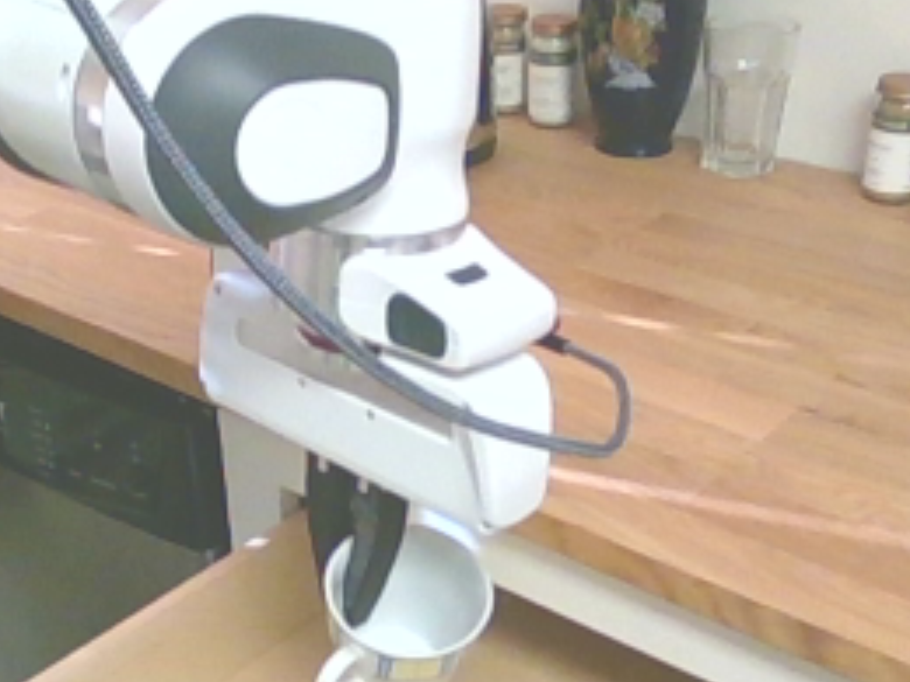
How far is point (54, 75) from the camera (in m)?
0.515
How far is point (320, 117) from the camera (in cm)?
49.7
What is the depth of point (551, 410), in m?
0.597
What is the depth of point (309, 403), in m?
0.653
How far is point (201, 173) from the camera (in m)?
0.483
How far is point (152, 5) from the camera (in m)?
0.493
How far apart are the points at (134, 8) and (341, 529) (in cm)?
27.6
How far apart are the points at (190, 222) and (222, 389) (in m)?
0.202
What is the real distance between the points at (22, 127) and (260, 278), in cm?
14.4
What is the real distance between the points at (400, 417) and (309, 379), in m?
0.058
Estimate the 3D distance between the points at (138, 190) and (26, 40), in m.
0.084
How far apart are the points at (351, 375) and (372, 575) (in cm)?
10.9
